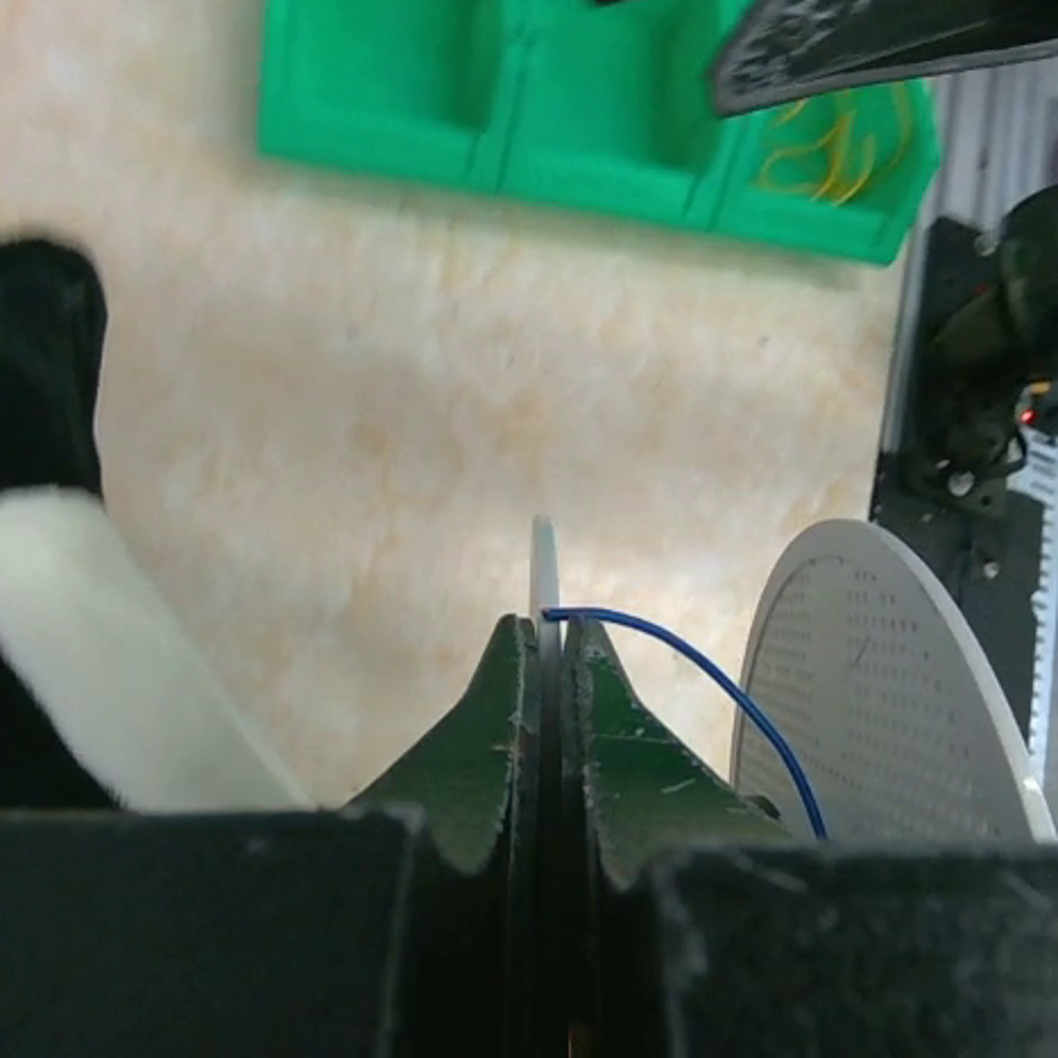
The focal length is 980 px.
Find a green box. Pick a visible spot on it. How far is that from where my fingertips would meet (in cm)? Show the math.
Where the fingertips would meet: at (557, 642), depth ≈ 14.9 cm
Green box: at (451, 78), depth ≈ 55.7 cm
Ahead = object depth - fingertip depth = 55.7 - 14.9 = 40.8 cm
Right of the fingertips ≈ -6.0 cm
Down from the fingertips ≈ -26.9 cm
Straight-line distance = √(ahead² + right² + down²) = √(40.8² + (-6.0)² + (-26.9)²) = 49.2 cm
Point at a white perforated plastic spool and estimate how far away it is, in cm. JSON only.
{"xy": [871, 685], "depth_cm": 17.9}
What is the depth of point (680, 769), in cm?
8.9
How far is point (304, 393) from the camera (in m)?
0.481
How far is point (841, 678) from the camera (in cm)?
19.1
